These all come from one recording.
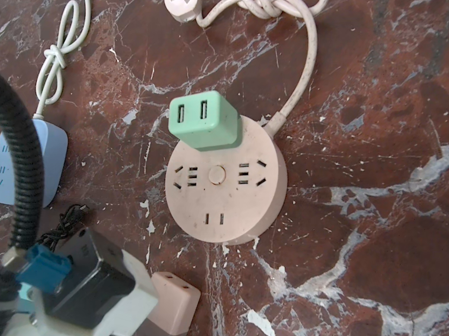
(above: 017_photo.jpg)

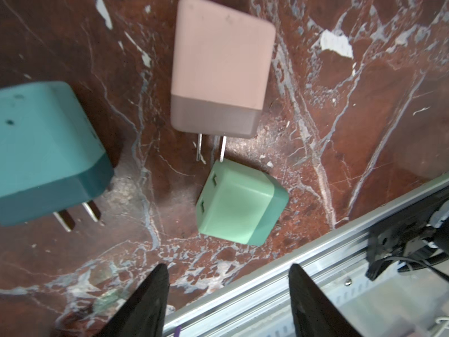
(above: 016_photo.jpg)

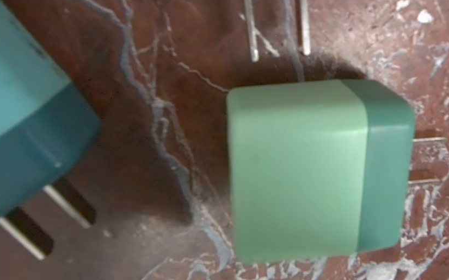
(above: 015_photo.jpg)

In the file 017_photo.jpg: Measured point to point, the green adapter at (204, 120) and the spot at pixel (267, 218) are 8 centimeters apart.
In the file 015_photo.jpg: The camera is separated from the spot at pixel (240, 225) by 9 centimeters.
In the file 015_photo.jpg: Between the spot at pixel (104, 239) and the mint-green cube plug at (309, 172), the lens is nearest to the mint-green cube plug at (309, 172).
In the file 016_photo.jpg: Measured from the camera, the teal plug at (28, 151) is 7 centimeters away.
